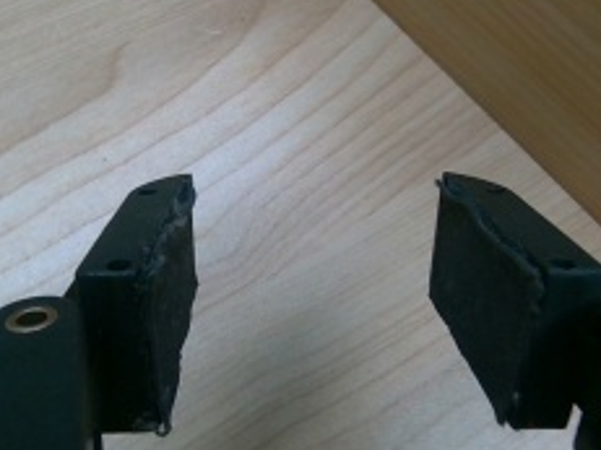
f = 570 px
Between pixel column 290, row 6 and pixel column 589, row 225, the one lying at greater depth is pixel column 290, row 6.
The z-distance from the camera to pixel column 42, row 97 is 6.1 inches.
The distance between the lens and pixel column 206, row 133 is 6.1 inches.
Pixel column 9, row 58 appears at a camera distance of 6.2 inches.
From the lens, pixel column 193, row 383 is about 4.9 inches away.
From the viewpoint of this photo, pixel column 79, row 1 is 6.7 inches away.
